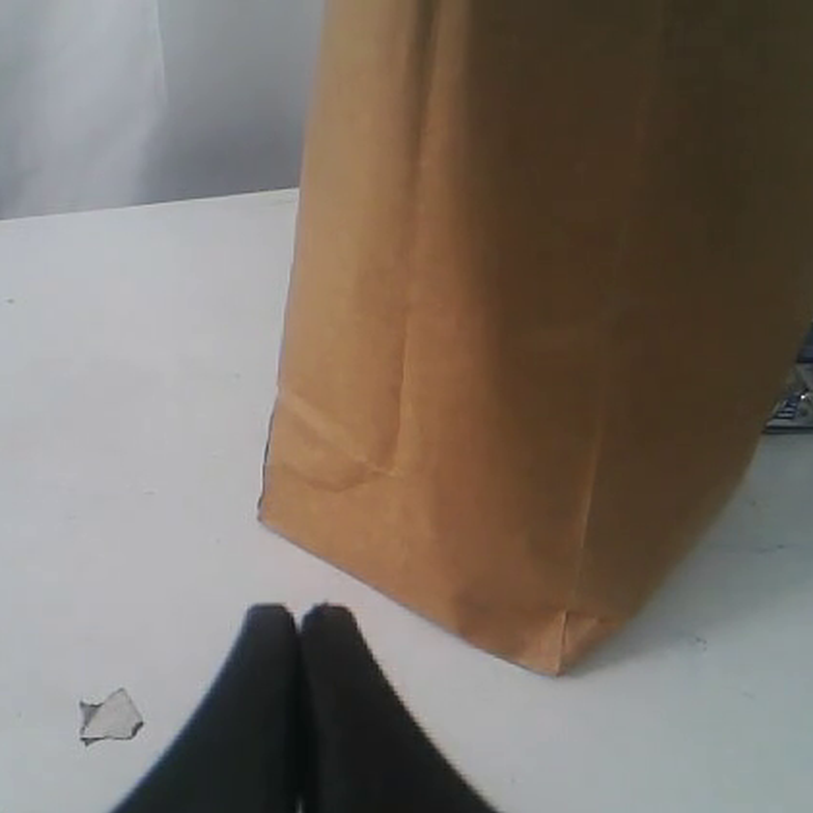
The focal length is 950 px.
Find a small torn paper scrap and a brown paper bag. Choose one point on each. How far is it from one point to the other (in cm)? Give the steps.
Small torn paper scrap: pixel (116, 719), depth: about 31.4 cm
Brown paper bag: pixel (574, 213), depth: about 25.4 cm
Gap in the image plane: about 20.3 cm
Depth gap = 31.4 - 25.4 = 6.0 cm
Distance = sqrt(gap in the image plane^2 + depth gap^2) = sqrt(20.3^2 + 6.0^2) = 21.2 cm
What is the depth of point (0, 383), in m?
0.498
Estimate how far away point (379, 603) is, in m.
0.368
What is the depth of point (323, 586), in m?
0.374
